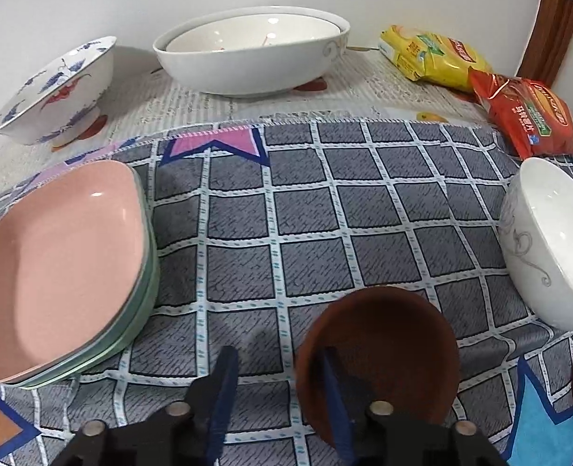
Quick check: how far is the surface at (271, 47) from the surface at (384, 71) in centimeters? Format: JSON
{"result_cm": 19.3}
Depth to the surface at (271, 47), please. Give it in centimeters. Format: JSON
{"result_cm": 18.6}
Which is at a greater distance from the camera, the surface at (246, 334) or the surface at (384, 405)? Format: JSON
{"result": "surface at (246, 334)"}
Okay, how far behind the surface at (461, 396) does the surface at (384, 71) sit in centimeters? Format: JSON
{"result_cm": 19.5}
